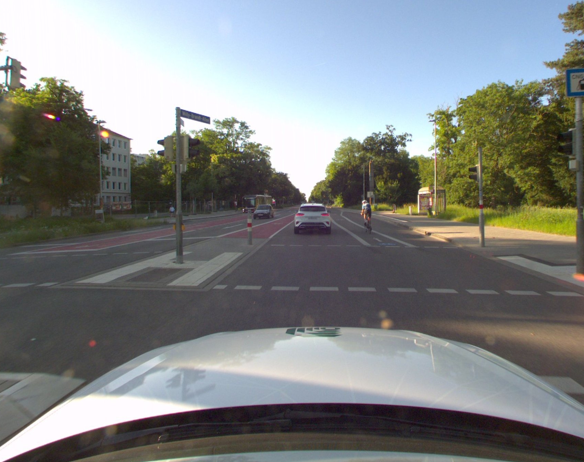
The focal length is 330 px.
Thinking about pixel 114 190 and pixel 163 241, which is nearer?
pixel 163 241

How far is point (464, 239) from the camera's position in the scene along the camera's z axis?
495 inches

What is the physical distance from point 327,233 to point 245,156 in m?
61.2

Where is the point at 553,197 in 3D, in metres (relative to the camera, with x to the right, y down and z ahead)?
(43.93, -5.48, 53.23)

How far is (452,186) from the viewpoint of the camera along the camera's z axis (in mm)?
41945

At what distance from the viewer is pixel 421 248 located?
1115 centimetres

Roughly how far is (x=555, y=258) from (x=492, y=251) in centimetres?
174

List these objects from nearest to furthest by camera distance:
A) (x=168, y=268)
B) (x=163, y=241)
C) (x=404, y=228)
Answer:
(x=168, y=268) < (x=163, y=241) < (x=404, y=228)

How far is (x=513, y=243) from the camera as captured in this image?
1133 cm

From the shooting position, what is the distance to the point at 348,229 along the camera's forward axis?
19.0 meters

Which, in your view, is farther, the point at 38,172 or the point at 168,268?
the point at 38,172

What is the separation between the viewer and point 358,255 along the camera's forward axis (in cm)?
960

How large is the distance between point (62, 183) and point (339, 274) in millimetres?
30781

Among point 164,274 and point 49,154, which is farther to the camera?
point 49,154

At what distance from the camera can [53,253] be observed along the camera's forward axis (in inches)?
479

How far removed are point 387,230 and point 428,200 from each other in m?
18.6

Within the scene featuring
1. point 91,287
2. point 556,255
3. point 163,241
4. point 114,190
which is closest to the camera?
point 91,287

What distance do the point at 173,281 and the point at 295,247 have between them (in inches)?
209

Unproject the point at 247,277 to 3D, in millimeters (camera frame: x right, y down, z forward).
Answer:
(-913, 930, 7082)

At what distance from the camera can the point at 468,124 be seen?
4430cm

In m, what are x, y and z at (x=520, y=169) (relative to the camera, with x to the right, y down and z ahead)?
(26.48, -7.06, 36.65)

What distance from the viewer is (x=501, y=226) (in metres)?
18.1

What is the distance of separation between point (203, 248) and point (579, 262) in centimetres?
1052
